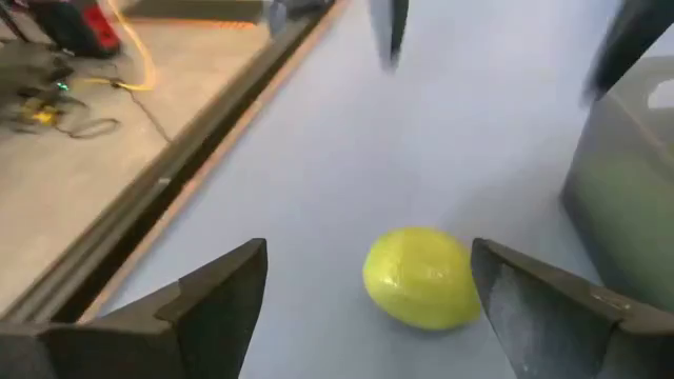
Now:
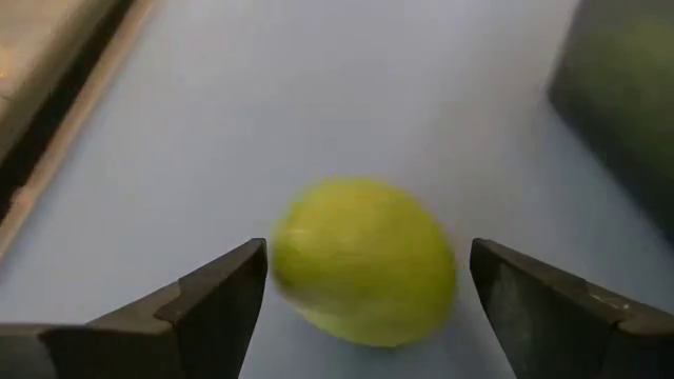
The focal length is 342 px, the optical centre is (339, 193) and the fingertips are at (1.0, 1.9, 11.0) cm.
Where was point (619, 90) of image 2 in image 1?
[605, 209]
